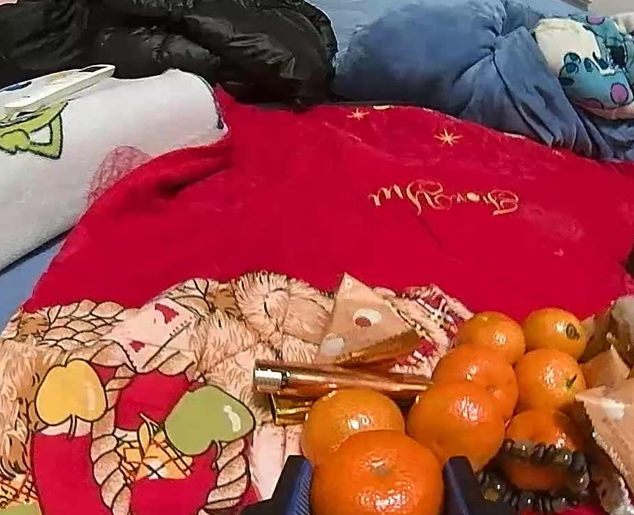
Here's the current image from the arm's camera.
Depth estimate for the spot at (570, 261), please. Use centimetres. The depth is 33.1 centimetres.
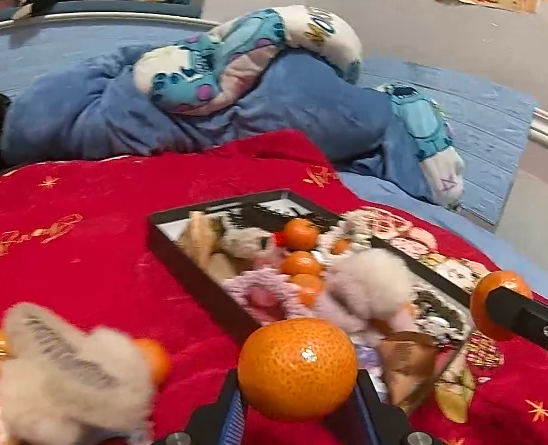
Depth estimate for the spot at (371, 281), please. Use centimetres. The depth is 23.2 centimetres.
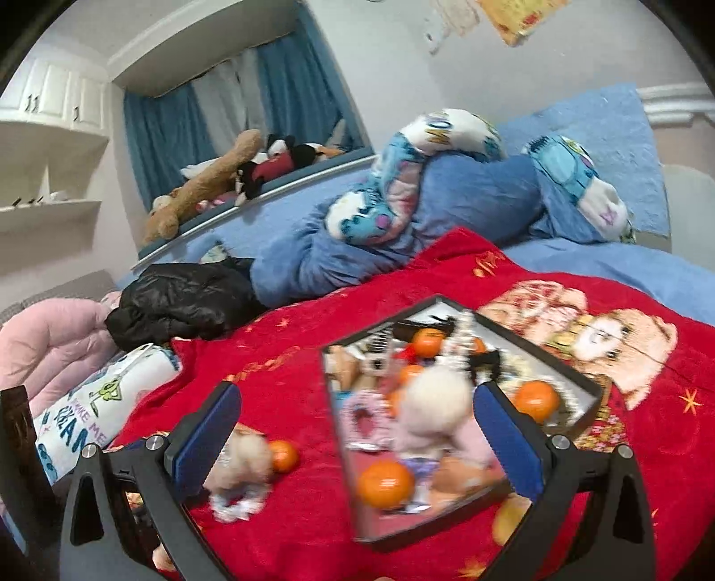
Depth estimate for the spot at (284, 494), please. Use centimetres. The depth is 21.6 centimetres.
